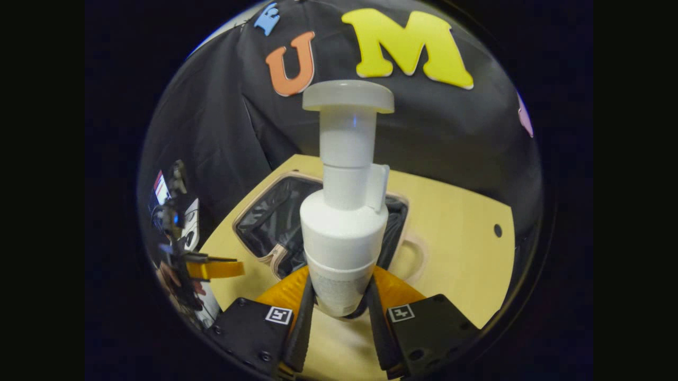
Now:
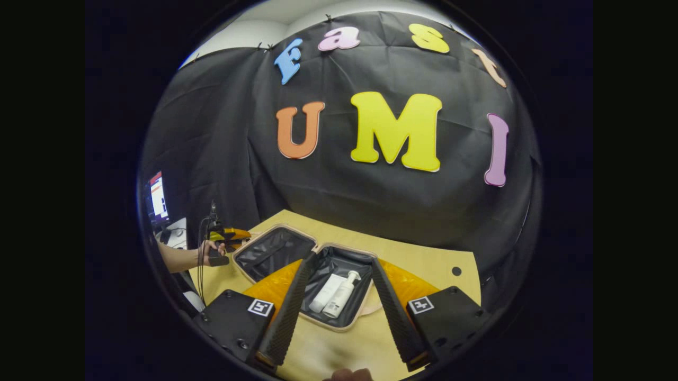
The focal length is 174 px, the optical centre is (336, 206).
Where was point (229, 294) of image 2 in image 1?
on the gripper
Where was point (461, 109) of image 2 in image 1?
out of view
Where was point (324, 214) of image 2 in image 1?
hidden
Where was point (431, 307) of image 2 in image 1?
on the gripper
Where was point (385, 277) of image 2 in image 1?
on the gripper
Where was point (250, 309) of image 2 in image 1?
on the gripper
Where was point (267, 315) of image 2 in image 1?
on the gripper
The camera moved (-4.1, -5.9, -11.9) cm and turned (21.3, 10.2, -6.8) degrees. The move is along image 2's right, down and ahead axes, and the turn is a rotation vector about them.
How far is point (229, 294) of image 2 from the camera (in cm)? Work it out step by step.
Match in image 1: it moves with the camera, so can't triangulate
Estimated depth ≈ 7.1 cm
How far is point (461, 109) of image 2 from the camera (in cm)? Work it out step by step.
Match in image 1: out of view, so can't triangulate
Estimated depth ≈ 41.5 cm
